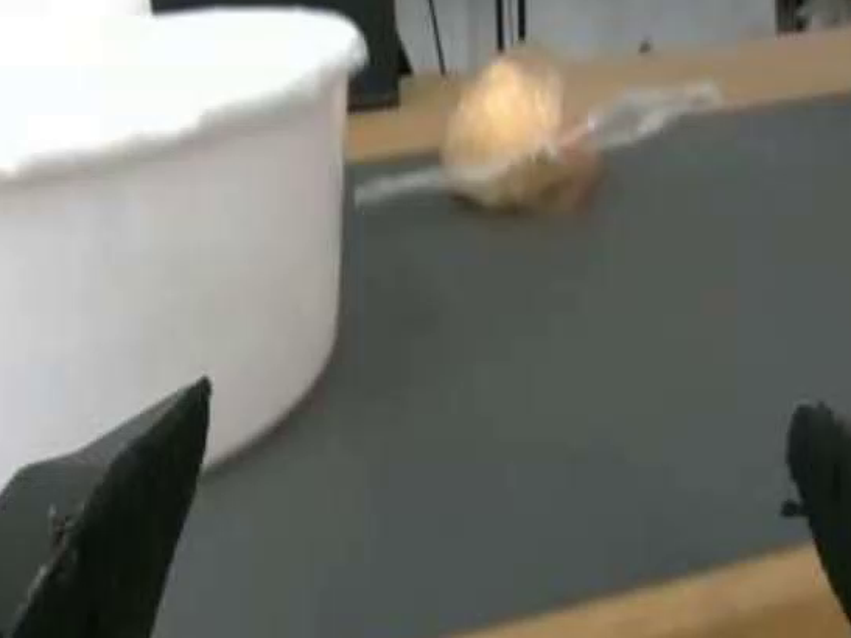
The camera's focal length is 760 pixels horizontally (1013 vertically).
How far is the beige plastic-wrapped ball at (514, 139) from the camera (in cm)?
41.0
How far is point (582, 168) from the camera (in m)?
0.423
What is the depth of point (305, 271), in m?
0.259
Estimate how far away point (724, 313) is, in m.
0.320
